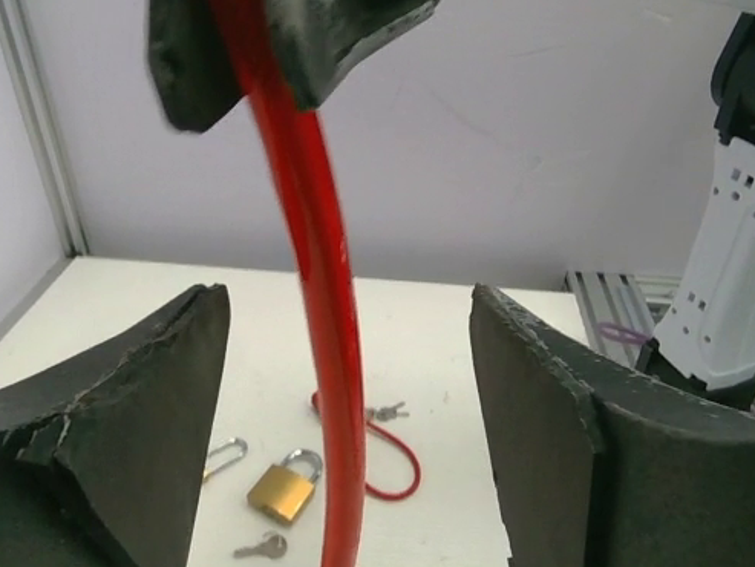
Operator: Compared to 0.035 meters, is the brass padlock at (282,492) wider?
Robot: yes
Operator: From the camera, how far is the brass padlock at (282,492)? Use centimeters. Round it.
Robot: 53
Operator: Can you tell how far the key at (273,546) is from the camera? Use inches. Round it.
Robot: 20
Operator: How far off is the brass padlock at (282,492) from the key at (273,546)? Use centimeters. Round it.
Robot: 4
